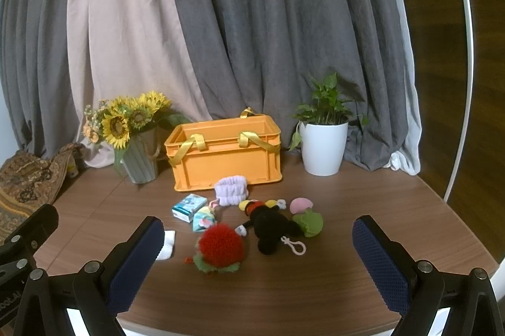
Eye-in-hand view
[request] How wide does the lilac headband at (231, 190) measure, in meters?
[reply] 0.08 meters
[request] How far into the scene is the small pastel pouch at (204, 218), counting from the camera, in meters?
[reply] 0.44 meters
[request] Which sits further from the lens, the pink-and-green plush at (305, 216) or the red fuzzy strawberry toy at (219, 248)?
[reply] the pink-and-green plush
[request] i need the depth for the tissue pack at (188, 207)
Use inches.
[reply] 19 inches
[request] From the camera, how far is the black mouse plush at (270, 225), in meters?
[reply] 0.41 meters
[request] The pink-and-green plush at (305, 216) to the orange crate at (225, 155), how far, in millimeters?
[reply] 250 millimeters
